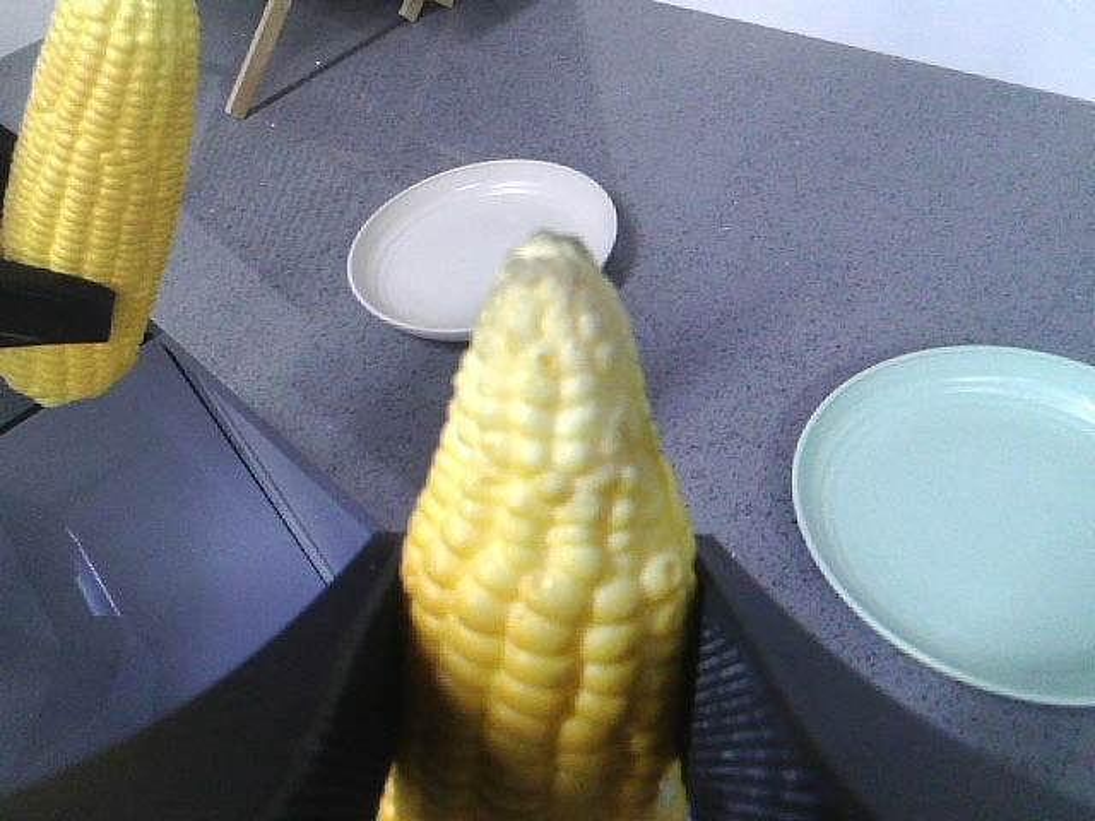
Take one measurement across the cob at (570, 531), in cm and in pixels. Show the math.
True size ≈ 3.4 cm
Edges: (410, 525), (692, 536)
Size in the image = √((692 − 410)² + (536 − 525)²) = 282 px
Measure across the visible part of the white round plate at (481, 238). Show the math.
True size ≈ 19.9 cm
Edges: (363, 302), (592, 179)
Size in the image = √((592 − 363)² + (302 − 179)²) = 260 px
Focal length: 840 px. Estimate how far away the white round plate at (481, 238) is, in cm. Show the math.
Distance = focal length × true size / size in the image = 840 × 19.9 / 260 = 64.3 cm
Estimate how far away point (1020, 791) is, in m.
0.06
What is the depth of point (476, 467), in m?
0.09
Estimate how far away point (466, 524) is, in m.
0.09
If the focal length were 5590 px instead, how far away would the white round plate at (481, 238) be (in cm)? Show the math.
Distance = focal length × true size / size in the image = 5590 × 19.9 / 260 = 427.8 cm
